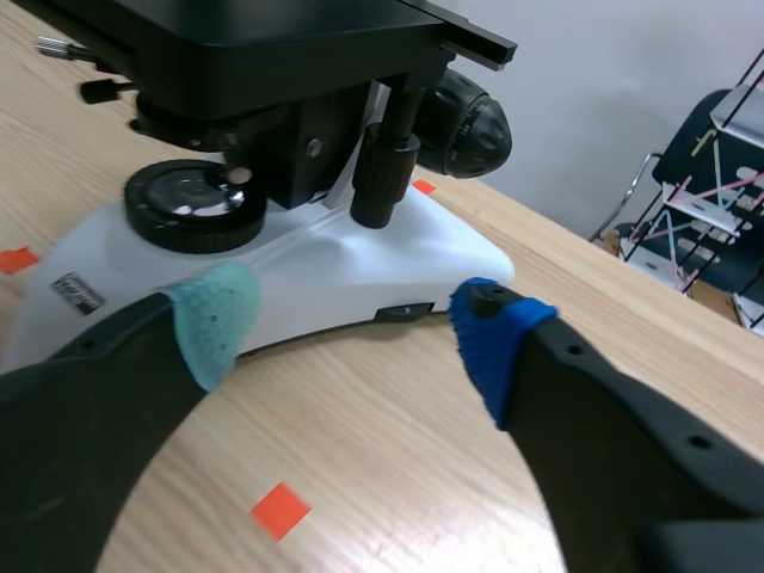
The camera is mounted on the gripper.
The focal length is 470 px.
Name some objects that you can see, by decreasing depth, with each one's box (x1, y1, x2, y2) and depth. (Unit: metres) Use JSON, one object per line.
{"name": "orange square sticker", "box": [0, 247, 39, 275], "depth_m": 0.271}
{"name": "black and white microscope", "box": [0, 0, 516, 371], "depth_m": 0.226}
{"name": "orange square sticker", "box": [249, 482, 310, 541], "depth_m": 0.212}

